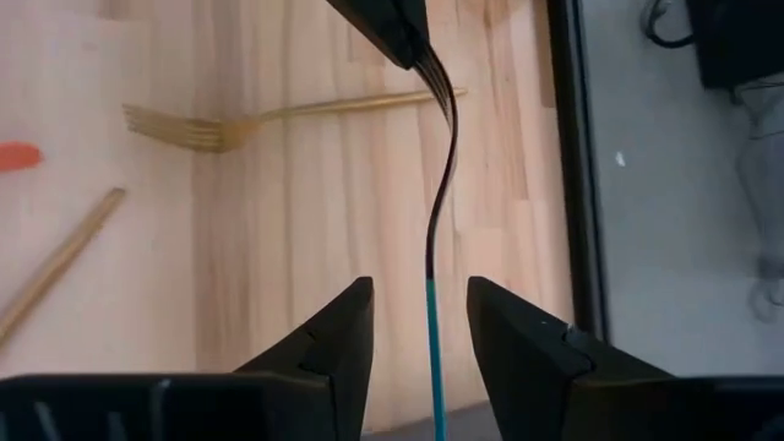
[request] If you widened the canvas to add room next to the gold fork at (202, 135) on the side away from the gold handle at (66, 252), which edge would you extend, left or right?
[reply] right
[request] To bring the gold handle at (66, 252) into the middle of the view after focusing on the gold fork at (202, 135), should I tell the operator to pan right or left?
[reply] left
